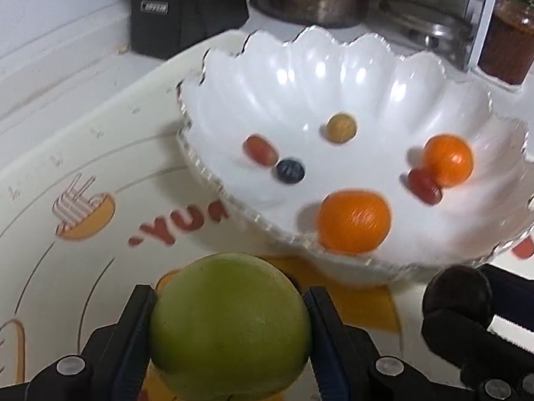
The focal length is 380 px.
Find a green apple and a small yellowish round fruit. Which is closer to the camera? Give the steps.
Green apple: pixel (229, 330), depth ≈ 8.9 cm
Small yellowish round fruit: pixel (340, 127), depth ≈ 30.8 cm
Depths: 8.9 < 30.8
Answer: green apple
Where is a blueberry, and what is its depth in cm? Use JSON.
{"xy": [290, 171], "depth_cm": 28.0}
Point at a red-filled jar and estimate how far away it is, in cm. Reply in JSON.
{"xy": [512, 36], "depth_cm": 40.3}
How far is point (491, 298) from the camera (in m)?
0.108
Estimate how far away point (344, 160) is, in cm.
30.9
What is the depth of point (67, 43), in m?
0.411
